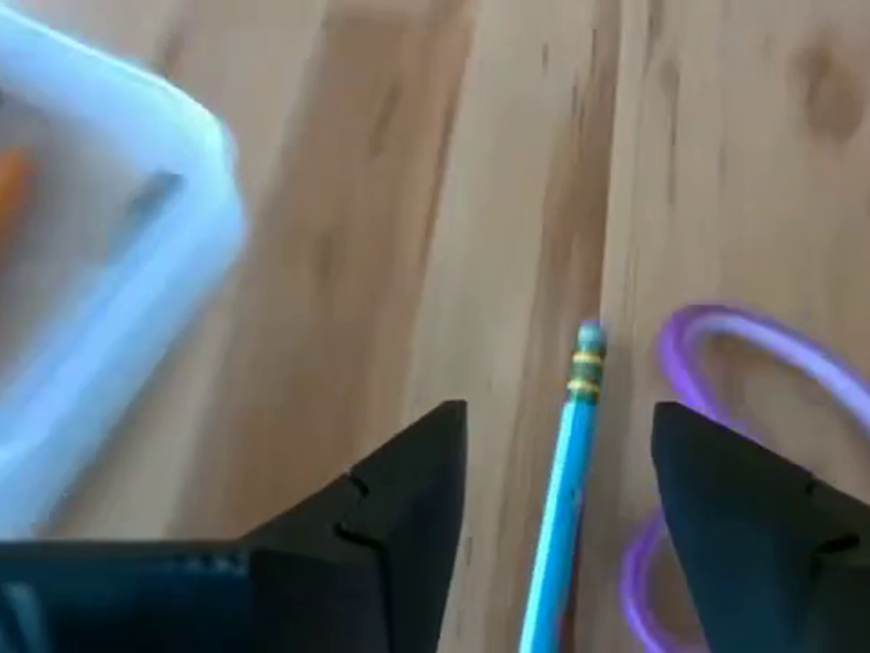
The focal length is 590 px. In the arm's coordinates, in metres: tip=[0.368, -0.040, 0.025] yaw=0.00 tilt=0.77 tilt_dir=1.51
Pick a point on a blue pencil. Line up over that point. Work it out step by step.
Blue pencil: pixel (566, 454)
Spot straight below the gripper: (557, 458)
Gap right in the picture ≈ 0.002 m
Gap up in the picture ≈ 0.001 m
Picture right, in the arm's axes = (cos(yaw), sin(yaw)) = (cos(0.00), sin(0.00)) = (1.000, 0.000)
Picture up, in the arm's axes = (-sin(yaw), cos(yaw)) = (0.000, 1.000)
Move = gap right × picture right + gap up × picture up = 0.002 × (1.000, 0.000) + 0.001 × (0.000, 1.000) = (0.002, 0.001) m
New position = tip + move = (0.368, -0.040) + (0.002, 0.001) = (0.370, -0.039) m
Distance to move = √(0.002² + 0.001²) = 0.002 m
Lined up to begin with (within 0.02 m)? 0.002 < 0.02, so yes
